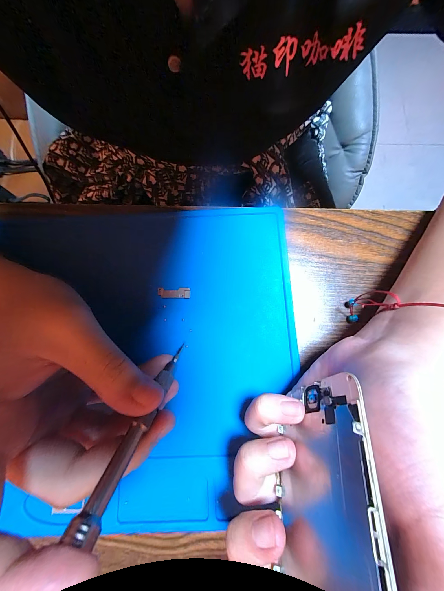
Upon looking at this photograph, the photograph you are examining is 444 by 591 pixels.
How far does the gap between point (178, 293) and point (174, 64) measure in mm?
193

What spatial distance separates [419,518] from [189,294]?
152mm

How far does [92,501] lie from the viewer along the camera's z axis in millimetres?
84

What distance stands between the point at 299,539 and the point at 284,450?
1.32 inches

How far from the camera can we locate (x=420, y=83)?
3.458ft

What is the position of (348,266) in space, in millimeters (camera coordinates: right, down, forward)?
(103, -23, 179)

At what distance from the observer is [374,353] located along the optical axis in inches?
4.02

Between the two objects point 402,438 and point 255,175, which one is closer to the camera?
point 402,438

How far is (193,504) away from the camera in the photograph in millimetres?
145

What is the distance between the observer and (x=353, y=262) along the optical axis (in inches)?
7.05

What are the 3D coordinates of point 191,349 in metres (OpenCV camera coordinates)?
(-0.023, 0.041, 0.166)

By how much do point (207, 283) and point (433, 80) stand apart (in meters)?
1.653

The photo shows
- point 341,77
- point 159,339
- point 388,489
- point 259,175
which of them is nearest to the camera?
point 388,489

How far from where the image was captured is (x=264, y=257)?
182 mm

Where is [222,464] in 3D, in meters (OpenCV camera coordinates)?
(0.000, 0.114, 0.148)

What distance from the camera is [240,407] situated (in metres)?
0.157

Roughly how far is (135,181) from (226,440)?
0.399 metres

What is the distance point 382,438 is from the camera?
2.89 inches

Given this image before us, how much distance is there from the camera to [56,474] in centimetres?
9.6

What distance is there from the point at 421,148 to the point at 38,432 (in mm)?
1624

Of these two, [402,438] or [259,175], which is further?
[259,175]

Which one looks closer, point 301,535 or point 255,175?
point 301,535

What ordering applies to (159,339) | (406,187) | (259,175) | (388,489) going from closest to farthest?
(388,489) → (159,339) → (259,175) → (406,187)
